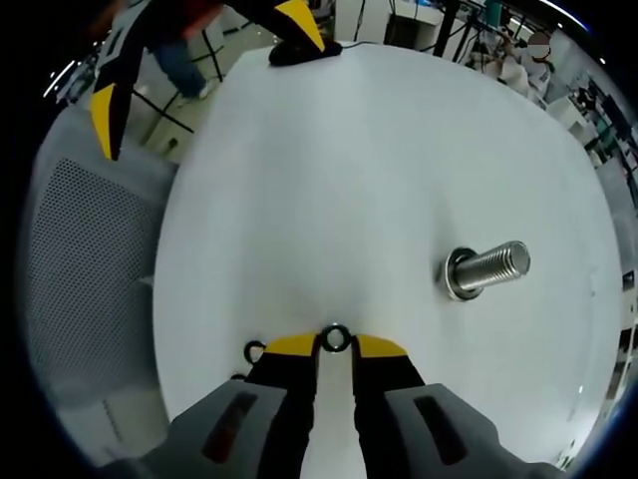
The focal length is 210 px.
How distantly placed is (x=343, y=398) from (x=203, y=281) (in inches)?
4.84

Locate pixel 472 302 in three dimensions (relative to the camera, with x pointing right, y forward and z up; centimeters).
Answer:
(10.7, 12.5, -4.3)

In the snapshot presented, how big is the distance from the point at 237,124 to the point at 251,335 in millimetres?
192

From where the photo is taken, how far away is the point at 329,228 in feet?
0.465

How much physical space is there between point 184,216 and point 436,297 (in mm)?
201

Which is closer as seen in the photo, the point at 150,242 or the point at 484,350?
the point at 484,350

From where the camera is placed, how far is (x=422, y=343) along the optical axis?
0.118m

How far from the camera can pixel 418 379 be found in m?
0.063

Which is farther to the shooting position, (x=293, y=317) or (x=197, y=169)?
(x=197, y=169)

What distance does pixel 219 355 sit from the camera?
0.380 ft

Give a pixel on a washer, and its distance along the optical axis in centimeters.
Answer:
(336, 339), 12.0 centimeters

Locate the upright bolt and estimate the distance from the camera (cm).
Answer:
(486, 269), 8.7 cm

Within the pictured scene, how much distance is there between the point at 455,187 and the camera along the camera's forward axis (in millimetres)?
153

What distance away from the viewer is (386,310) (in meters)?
0.125

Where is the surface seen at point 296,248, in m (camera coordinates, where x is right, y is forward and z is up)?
(-0.019, 0.138, -0.003)

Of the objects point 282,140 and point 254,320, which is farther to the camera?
point 282,140

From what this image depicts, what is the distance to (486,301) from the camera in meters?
0.124

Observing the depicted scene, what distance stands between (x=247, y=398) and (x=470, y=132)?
290 mm

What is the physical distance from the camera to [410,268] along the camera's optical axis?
13.3 cm
